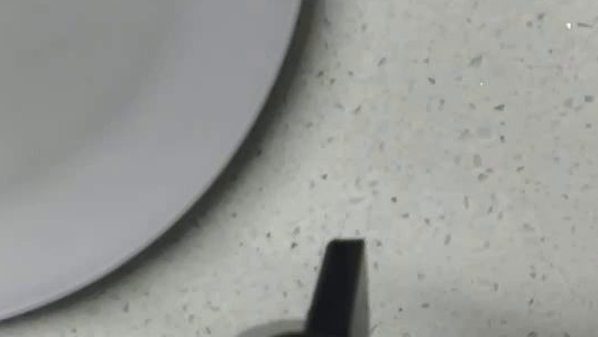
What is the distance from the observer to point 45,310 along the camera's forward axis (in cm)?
27.9

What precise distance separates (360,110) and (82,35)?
3.31 inches

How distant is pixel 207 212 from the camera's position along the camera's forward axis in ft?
0.876

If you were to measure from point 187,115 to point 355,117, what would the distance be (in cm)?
5.0

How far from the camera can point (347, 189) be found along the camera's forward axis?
0.856 feet

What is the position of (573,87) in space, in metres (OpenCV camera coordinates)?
(0.086, -0.026, 0.247)

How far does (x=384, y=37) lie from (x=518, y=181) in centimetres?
6.3

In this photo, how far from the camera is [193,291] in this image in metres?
0.273

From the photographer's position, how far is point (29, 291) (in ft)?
0.866

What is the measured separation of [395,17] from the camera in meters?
0.248

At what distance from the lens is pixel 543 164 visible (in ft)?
0.830

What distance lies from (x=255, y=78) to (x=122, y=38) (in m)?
0.041

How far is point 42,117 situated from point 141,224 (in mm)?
43

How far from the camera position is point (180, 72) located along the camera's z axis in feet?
0.825

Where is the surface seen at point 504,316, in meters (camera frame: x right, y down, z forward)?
(0.068, 0.049, 0.266)

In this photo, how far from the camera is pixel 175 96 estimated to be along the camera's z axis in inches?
9.94

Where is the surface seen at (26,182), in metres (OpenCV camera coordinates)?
(-0.081, 0.004, 0.265)
